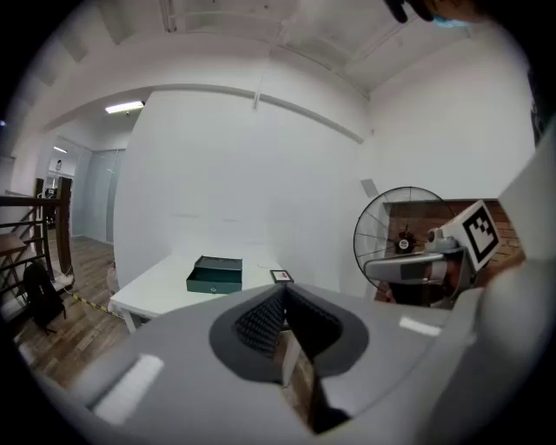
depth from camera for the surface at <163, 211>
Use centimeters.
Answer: ~73.5 centimeters
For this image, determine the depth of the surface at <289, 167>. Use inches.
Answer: ~39.6 inches
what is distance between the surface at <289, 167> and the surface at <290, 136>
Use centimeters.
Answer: ~28.0 centimeters
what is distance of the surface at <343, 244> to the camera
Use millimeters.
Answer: ~1241 millimeters
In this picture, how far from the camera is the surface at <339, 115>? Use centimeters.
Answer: ~109.7 centimeters
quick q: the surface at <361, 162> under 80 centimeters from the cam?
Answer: no
